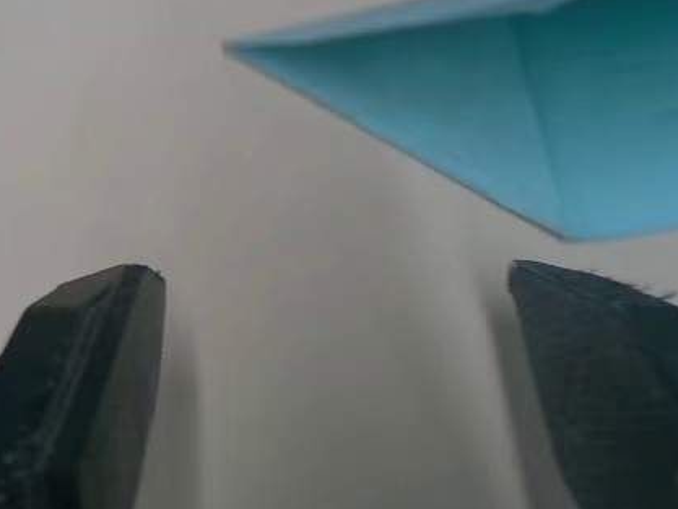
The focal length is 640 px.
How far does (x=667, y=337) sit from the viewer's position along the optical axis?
0.071m

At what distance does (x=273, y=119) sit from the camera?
5.71 inches

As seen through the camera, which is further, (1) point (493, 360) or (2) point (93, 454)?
(1) point (493, 360)

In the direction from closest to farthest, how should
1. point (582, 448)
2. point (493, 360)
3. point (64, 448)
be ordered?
point (64, 448) < point (582, 448) < point (493, 360)

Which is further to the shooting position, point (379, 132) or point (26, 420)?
point (379, 132)

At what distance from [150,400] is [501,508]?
5.7 cm

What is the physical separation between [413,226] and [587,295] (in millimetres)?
53

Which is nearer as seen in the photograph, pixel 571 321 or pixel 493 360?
pixel 571 321

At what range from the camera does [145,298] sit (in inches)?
3.27

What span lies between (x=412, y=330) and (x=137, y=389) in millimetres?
57

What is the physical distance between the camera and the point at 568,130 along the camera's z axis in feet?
0.436

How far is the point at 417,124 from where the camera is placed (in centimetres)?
13.9

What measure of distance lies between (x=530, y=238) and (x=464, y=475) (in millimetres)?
46

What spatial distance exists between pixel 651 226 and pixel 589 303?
0.172 feet

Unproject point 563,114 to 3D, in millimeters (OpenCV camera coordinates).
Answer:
(46, -29, 135)

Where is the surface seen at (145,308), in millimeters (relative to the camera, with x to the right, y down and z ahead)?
(-26, 7, 83)

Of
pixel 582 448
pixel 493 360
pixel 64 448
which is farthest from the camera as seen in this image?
pixel 493 360

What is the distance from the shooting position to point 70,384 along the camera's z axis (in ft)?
0.194

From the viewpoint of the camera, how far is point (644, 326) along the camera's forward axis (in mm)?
73

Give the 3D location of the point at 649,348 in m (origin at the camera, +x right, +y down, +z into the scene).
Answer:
(0.032, 0.010, 0.070)

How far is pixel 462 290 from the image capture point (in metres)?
0.122

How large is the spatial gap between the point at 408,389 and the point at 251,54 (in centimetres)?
9.0

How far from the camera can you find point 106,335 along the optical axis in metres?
0.067
